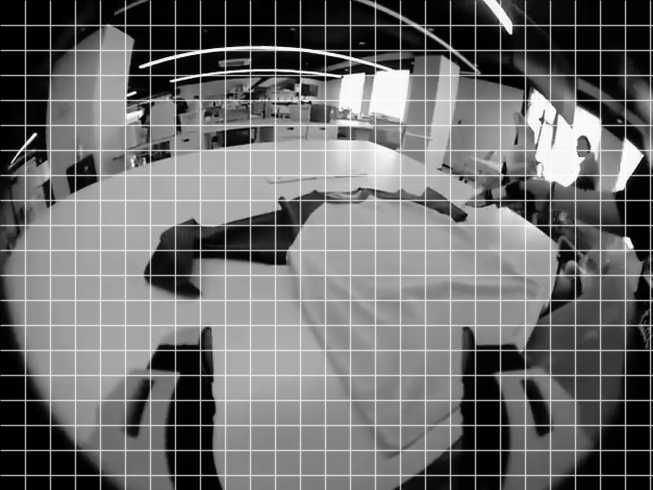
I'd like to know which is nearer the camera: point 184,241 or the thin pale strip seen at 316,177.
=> Of the two, point 184,241 and the thin pale strip seen at 316,177, the one nearest the camera is point 184,241.
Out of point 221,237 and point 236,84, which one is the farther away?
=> From the camera's viewpoint, the farther of point 221,237 and point 236,84 is point 236,84.
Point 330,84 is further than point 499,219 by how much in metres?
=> Taking point 499,219 as the reference, point 330,84 is farther away by 5.672m.
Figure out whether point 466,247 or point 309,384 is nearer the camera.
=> Of point 309,384 and point 466,247, the lower depth value goes to point 309,384.
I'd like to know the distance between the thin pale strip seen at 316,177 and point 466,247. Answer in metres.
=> As the crow flies, the thin pale strip seen at 316,177 to point 466,247 is 0.414m.
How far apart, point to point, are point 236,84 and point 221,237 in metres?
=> Measured point to point, point 236,84 and point 221,237 are 7.100m apart.
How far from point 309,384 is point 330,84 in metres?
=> The 3D distance between point 330,84 and point 309,384 comes to 8.218m.
